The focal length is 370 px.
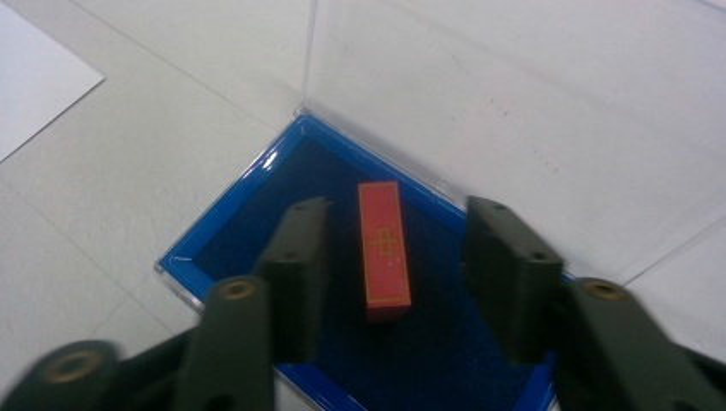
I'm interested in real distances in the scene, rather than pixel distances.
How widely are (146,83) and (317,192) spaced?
4.58 inches

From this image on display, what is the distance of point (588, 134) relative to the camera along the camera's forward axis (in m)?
0.170

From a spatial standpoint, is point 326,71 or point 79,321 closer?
point 79,321

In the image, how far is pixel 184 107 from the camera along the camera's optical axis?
18.1 cm

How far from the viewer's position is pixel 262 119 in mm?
177

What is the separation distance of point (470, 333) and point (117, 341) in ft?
0.427

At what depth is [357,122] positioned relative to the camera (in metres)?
0.175

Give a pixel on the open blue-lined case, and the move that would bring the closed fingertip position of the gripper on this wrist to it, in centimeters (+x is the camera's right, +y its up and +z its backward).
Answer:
[225,235], offset (-6.0, -0.5, -2.6)

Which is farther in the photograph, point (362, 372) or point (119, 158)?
point (119, 158)

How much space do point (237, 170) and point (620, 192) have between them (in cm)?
16.7

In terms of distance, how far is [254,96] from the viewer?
183 millimetres

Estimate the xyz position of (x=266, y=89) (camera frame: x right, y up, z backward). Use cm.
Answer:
(-4.8, 5.7, -18.4)

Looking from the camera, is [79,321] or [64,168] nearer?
[79,321]

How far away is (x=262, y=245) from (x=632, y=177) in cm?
15.9

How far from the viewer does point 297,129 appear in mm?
154

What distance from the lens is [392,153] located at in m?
0.168

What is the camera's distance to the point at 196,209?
0.525 feet

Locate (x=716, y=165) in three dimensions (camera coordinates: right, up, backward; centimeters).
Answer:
(15.5, 1.7, -16.2)
